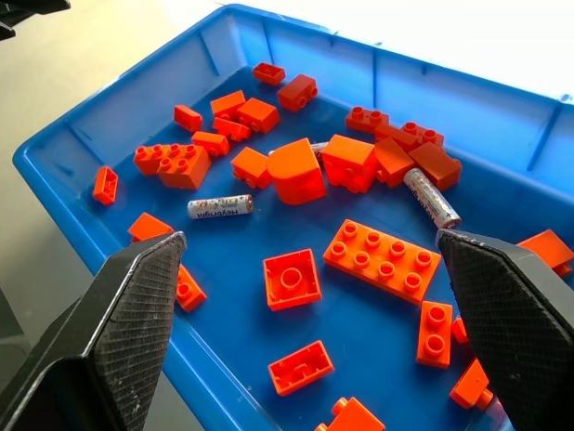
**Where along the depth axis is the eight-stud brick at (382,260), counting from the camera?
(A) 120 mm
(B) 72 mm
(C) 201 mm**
C

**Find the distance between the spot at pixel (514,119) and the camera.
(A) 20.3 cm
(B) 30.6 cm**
A

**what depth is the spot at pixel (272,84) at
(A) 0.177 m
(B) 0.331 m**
B

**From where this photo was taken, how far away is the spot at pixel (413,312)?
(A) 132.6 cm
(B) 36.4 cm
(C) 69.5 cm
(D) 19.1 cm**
D

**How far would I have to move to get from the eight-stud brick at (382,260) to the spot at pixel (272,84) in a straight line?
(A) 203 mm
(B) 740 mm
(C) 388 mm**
A

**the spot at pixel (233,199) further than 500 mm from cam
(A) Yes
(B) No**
B

